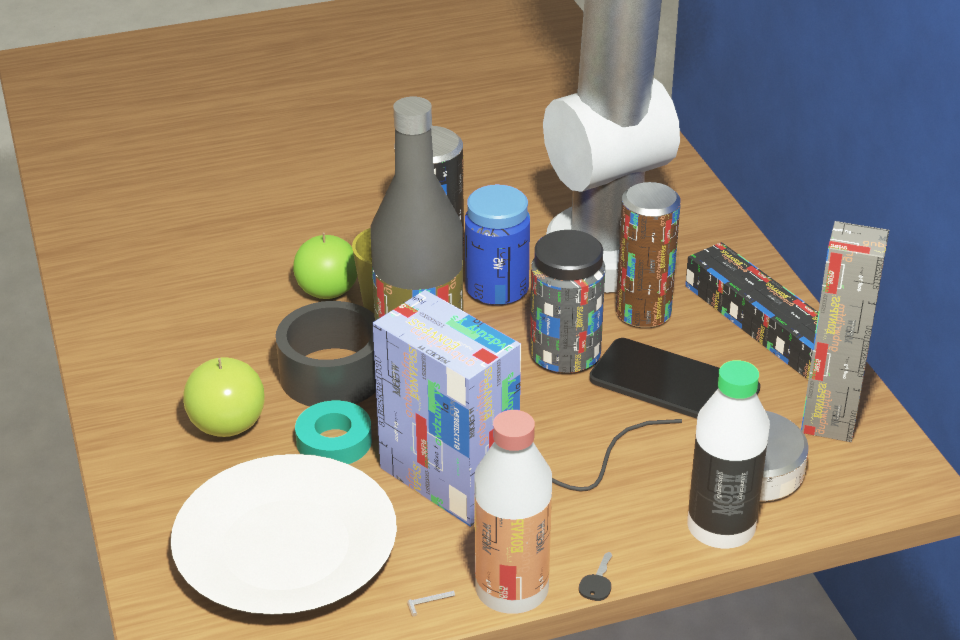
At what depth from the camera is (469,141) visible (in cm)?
185.1

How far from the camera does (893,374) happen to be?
6.283ft

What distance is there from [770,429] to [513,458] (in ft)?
0.966

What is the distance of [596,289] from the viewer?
1.481m

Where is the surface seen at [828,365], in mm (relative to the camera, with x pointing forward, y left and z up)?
(1415, -293, -38)

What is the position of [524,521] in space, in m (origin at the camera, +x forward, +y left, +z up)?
(1.243, -0.033, -0.149)

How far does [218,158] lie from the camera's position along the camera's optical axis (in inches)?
71.85

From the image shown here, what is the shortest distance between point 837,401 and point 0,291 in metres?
1.704

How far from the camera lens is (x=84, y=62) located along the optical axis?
6.545ft

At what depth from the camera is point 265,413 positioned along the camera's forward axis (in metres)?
1.490

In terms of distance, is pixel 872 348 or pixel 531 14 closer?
pixel 872 348

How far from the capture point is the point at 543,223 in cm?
172.4

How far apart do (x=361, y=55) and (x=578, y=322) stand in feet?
2.120

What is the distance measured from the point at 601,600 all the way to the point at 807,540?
0.182m

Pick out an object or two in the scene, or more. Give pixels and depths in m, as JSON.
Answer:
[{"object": "box", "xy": [843, 329], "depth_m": 1.388}]

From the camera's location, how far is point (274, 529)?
1.369m

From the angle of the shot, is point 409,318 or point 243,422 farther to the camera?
point 243,422

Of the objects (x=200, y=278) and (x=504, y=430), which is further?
(x=200, y=278)
